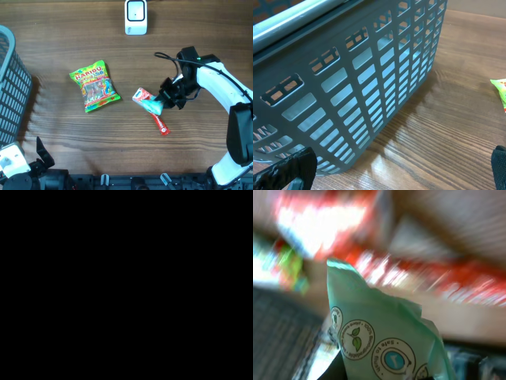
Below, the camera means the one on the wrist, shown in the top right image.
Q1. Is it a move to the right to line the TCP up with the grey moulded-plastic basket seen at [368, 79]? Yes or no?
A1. No

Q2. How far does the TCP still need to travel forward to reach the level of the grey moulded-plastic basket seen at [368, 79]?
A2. That'd be 0.113 m.

